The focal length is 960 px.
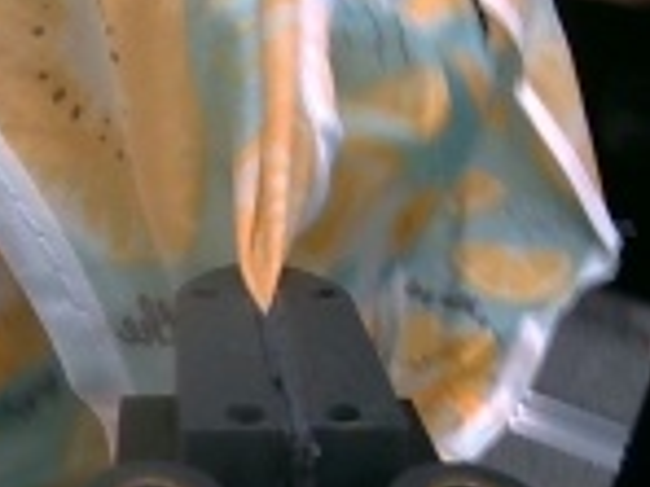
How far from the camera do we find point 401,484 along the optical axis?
7.4 centimetres

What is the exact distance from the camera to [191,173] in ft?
0.37

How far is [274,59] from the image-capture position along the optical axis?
108 millimetres

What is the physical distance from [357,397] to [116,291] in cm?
4.4

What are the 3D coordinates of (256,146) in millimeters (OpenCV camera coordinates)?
(-8, -11, 107)

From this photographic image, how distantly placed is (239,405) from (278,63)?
0.141ft

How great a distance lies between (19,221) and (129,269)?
1.7cm

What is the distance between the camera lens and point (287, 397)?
0.276ft

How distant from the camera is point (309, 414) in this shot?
0.265 ft

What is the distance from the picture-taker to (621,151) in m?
0.47

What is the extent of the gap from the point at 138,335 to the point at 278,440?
0.135 feet

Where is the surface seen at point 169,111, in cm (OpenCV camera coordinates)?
(-1.9, -1.6, 11.2)

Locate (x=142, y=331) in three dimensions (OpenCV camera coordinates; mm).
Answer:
(-23, 11, 115)

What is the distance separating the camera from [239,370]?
3.42 inches

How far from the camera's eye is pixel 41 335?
139 millimetres

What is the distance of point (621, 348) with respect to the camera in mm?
1753
